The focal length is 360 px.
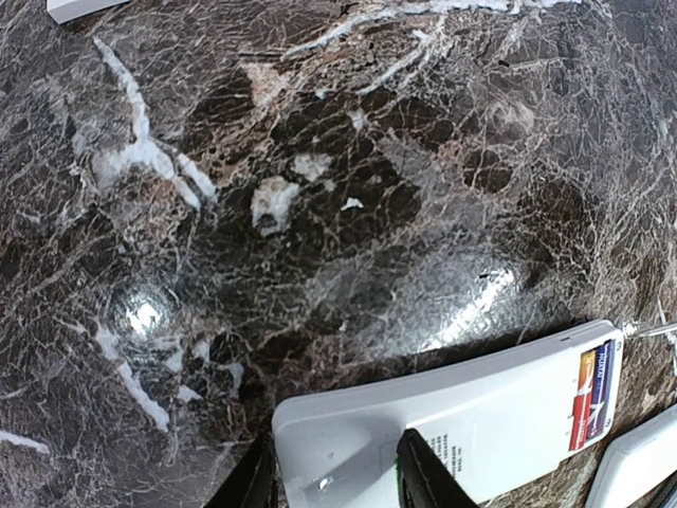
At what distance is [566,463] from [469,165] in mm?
148

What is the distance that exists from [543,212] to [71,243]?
15.7cm

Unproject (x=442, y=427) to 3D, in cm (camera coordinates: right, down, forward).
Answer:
(3.3, 5.0, 9.5)

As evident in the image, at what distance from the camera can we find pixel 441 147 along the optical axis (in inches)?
4.20

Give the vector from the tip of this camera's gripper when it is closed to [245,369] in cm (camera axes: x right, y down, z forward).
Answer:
(-2.7, -2.0, 1.0)

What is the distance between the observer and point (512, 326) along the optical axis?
11.6 centimetres

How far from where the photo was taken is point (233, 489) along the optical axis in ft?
0.208

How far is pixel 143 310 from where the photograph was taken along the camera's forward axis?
0.096m

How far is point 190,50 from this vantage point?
0.092 meters

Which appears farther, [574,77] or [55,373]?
[574,77]

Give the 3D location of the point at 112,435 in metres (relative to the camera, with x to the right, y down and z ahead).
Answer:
(-0.073, 0.060, 0.096)

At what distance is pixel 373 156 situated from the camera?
103 mm

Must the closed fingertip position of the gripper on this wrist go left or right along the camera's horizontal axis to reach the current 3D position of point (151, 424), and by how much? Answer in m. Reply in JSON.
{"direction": "left", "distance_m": 0.060}

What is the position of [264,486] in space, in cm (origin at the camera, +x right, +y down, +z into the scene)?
(-1.5, 5.4, 7.3)

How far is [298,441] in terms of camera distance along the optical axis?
0.090 metres

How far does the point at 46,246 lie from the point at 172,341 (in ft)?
0.169

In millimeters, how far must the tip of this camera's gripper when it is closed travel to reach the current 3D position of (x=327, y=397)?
15

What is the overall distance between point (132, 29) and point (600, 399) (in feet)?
0.706

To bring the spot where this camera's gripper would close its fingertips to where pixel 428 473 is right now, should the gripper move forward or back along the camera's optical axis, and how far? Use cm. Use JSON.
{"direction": "back", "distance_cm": 2.5}

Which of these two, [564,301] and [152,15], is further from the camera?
[564,301]

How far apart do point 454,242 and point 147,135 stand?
9.8 cm

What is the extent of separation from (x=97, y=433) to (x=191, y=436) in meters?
0.035

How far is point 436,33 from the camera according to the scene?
104 millimetres

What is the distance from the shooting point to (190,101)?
94 mm

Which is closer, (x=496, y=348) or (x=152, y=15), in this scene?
(x=152, y=15)
